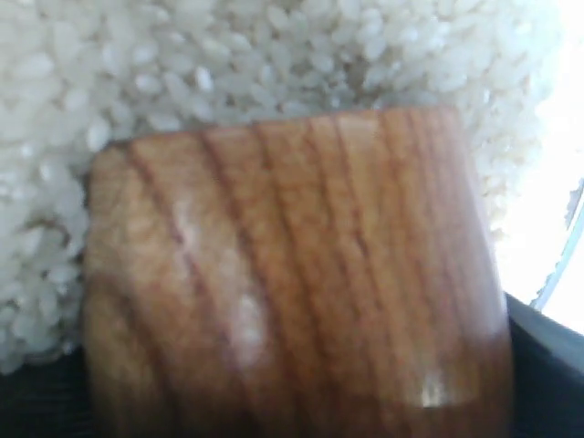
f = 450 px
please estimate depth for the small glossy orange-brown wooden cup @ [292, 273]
62 millimetres.
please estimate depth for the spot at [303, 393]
62 millimetres.
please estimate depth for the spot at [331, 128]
65 millimetres.
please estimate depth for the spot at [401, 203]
67 millimetres.
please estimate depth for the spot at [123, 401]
68 millimetres.
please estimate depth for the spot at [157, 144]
64 millimetres.
